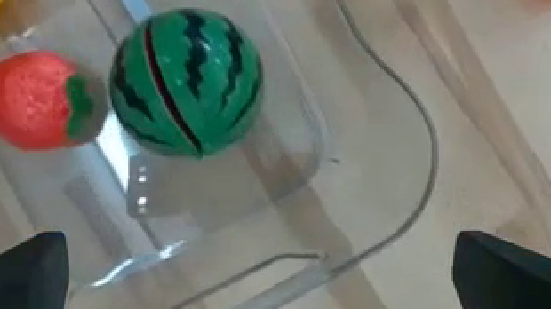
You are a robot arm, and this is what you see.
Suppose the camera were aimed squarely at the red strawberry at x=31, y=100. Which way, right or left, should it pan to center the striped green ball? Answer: right
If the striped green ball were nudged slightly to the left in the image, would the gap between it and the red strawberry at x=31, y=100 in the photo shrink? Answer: yes
